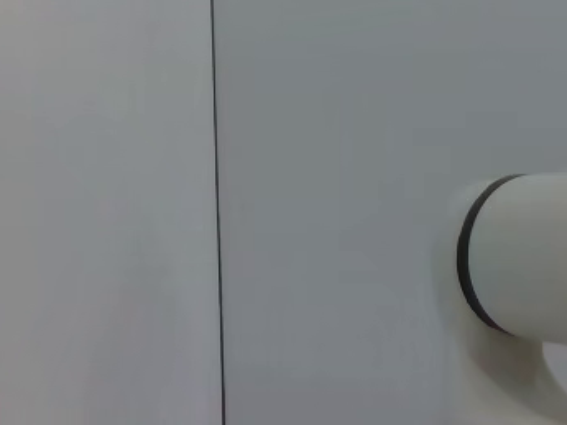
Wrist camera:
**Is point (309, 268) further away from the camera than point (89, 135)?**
yep

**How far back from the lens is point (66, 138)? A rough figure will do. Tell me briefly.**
About 737 millimeters.

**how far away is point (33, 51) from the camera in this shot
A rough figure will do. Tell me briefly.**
711 millimeters or so.

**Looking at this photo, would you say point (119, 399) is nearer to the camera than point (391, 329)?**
yep

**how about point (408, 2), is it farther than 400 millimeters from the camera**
yep

